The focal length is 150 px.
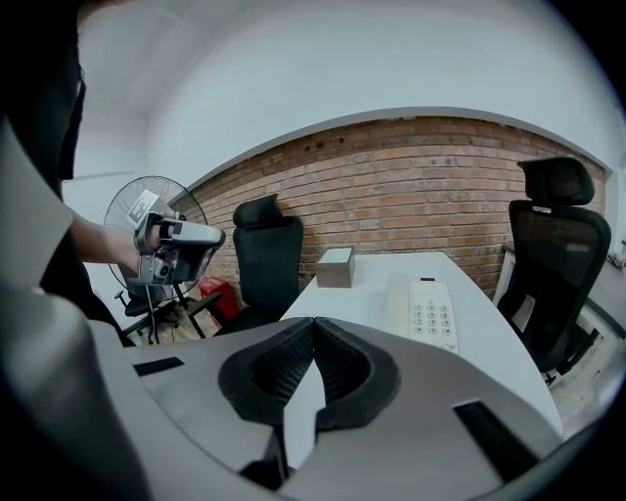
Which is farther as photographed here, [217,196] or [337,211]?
[217,196]

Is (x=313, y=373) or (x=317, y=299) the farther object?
(x=317, y=299)

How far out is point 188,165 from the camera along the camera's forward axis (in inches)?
37.78

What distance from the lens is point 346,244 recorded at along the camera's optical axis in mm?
838

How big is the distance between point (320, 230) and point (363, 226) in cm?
24.9

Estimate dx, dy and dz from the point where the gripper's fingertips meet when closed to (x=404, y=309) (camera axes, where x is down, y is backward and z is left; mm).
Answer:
(79, -164, -197)

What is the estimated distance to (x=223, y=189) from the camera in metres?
1.06

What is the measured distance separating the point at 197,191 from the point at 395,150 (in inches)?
65.69

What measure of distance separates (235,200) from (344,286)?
102.5 cm

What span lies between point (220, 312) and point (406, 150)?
1421 millimetres

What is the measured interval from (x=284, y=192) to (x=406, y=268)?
78.8 cm

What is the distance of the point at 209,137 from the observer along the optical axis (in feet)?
2.62

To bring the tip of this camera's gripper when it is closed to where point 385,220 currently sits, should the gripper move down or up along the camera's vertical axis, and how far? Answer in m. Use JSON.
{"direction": "up", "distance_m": 0.192}

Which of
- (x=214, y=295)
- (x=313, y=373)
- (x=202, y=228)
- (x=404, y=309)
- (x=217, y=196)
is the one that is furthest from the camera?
(x=217, y=196)

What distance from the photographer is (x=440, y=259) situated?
1.823 ft

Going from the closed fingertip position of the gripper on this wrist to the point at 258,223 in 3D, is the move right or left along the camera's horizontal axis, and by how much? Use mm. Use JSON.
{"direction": "left", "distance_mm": 328}

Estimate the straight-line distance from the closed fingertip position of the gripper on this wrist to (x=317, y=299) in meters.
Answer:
0.39

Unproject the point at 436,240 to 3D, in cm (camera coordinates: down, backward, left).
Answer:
(-3.6, -65.7, -65.1)

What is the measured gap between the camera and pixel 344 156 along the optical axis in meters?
0.71

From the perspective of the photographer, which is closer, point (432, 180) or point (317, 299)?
point (317, 299)

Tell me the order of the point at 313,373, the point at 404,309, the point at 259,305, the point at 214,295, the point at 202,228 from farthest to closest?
the point at 259,305, the point at 214,295, the point at 404,309, the point at 313,373, the point at 202,228

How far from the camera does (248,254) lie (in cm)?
92.1

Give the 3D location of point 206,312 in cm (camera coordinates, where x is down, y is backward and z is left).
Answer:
(92.1, -170.9, 150.5)

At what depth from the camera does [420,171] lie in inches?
23.61

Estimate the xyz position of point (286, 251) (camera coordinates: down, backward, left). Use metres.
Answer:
(0.028, -0.821, 0.158)

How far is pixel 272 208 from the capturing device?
76.8cm

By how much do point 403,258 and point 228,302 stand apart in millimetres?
1485
